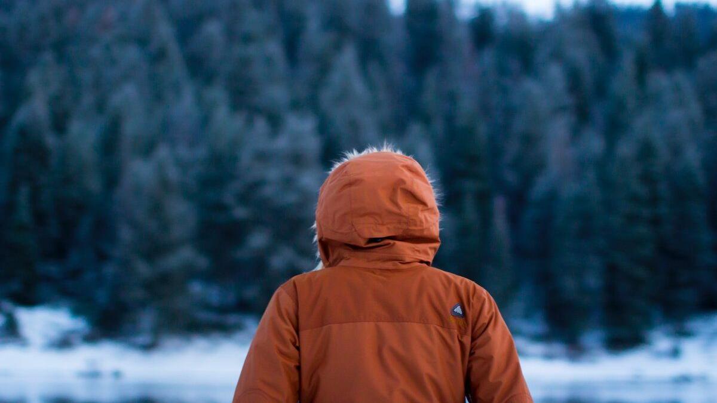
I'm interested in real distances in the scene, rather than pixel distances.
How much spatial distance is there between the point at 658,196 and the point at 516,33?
137ft

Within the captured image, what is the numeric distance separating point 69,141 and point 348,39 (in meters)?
35.7

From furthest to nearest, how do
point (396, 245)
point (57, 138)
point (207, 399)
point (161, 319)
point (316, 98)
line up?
point (316, 98) → point (57, 138) → point (161, 319) → point (207, 399) → point (396, 245)

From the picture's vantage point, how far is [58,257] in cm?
4153

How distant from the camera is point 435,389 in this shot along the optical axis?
2.48 meters

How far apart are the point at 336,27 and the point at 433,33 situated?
30.6 feet

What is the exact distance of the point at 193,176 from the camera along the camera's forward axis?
39.5 metres

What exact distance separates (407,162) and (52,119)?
53.1 meters

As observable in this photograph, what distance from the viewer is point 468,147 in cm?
4734

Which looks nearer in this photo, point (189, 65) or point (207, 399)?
point (207, 399)

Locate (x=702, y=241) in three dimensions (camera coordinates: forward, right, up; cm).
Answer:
(3938, 1680, -195)

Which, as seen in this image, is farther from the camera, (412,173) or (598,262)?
(598,262)

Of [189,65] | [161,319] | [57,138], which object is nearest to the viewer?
[161,319]

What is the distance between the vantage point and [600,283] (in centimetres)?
3759

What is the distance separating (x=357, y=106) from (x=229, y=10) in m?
31.5

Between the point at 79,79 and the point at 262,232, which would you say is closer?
the point at 262,232

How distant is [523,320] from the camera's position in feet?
127

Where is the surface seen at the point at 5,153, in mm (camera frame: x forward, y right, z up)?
(47312, -20709, 2836)

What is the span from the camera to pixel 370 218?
255cm

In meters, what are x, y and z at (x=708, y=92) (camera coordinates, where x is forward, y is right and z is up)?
(61.50, 26.65, 8.28)

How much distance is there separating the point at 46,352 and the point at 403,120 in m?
38.0

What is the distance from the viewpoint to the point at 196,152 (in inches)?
1676

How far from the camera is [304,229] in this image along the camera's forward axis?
110 ft
